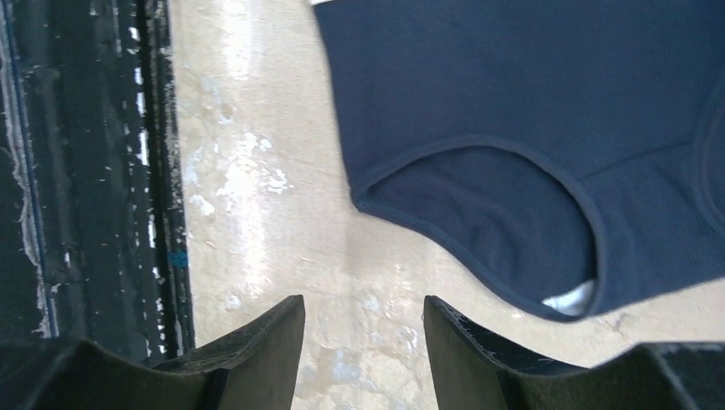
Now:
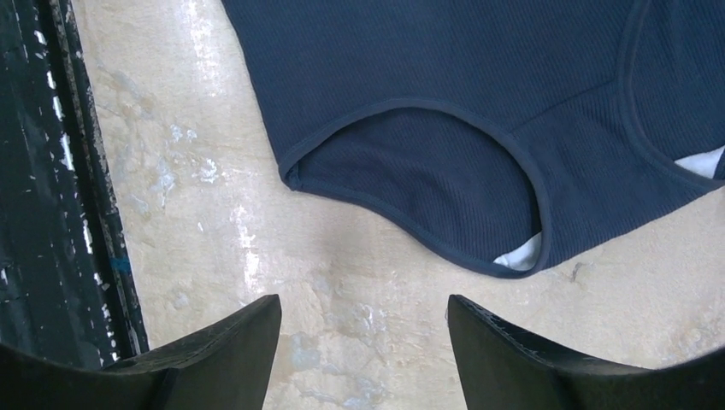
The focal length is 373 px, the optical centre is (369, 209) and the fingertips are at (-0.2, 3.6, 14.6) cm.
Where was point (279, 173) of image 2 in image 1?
[349, 194]
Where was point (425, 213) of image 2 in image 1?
[485, 249]
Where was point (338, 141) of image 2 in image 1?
[411, 169]
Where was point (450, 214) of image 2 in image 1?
[509, 253]
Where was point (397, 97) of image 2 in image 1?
[474, 134]
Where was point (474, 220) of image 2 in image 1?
[531, 261]
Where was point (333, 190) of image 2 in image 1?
[399, 216]
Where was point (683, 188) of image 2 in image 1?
out of view
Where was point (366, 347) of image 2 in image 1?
[405, 369]
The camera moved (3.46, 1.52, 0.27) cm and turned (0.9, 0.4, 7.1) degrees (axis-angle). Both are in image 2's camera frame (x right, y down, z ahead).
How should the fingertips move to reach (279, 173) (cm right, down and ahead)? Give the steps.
In image 1: (349, 194)
Lens distortion: small
Corrected for the turn = (349, 194) rotated by (-0.9, -0.4, -7.1) degrees = (345, 203)
Shift in x = 345 - 279 = 66 px
Pixels from centre = 345 - 369 = -24 px
Depth = (focal length × move right - pixels from centre × move ahead) / shift = (373 × 3.46 - (-24) × 0.27) / 66 = (1290.58 - (-6.48)) / 66 = 1297.06 / 66 = 19.7 cm
Right of the camera = (x - centre x) × depth / focal length = (279 - 369) × 19.7 / 373 = -4.8 cm
Down from the camera = (y - centre y) × depth / focal length = (173 - 209) × 19.7 / 373 = -1.9 cm
From the fingertips = (right, down, depth) - fingertips = (-4.8, -1.9, 19.7) - (-0.2, 3.6, 14.6) = (-4.6, -5.5, 5.1) cm
Between the fingers? no
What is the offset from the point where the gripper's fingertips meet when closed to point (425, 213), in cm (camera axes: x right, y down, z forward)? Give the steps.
In image 1: (485, 249)
Lens distortion: small
Corrected for the turn = (485, 249) rotated by (-0.9, -0.4, -7.1) degrees = (487, 240)
Shift in x = 487 - 425 = 62 px
Pixels from centre = 487 - 369 = 118 px
Depth = (focal length × move right - pixels from centre × move ahead) / shift = (373 × 3.46 - 118 × 0.27) / 62 = (1290.58 - 31.86) / 62 = 1258.72 / 62 = 20.3 cm
Right of the camera = (x - centre x) × depth / focal length = (425 - 369) × 20.3 / 373 = 3.0 cm
Down from the camera = (y - centre y) × depth / focal length = (213 - 209) × 20.3 / 373 = 0.2 cm
From the fingertips = (right, down, depth) - fingertips = (3.0, 0.2, 20.3) - (-0.2, 3.6, 14.6) = (3.2, -3.4, 5.7) cm
Between the fingers? no
